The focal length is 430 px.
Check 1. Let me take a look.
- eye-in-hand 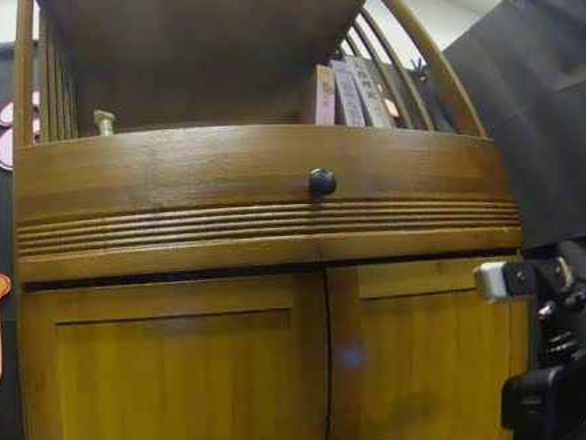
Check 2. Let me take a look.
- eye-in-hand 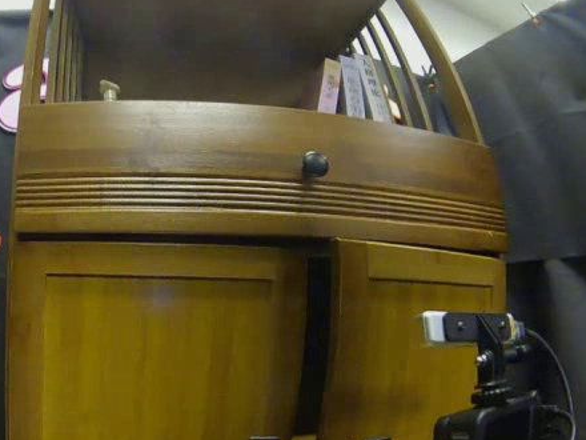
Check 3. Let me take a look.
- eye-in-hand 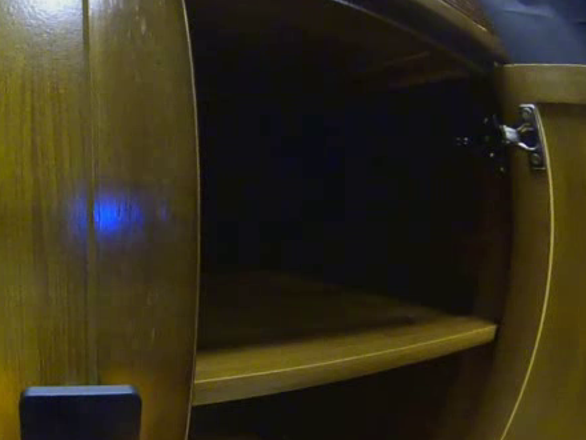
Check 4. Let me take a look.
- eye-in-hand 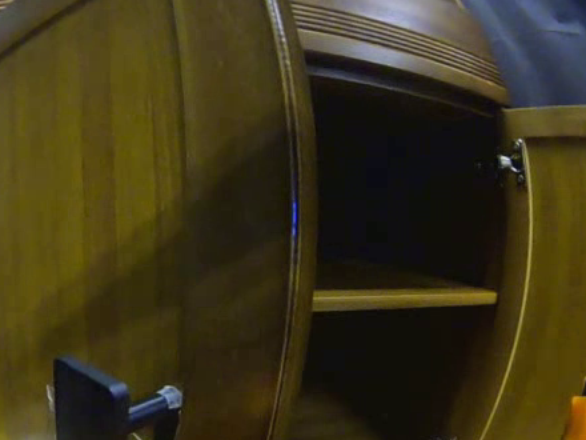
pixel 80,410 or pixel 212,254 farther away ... pixel 212,254
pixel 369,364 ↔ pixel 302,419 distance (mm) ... 151
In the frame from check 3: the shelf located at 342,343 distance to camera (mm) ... 207
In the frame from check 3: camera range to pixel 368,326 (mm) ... 248
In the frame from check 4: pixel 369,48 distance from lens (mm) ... 353
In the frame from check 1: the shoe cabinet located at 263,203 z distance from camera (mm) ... 371
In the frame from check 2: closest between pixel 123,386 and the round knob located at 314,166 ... pixel 123,386
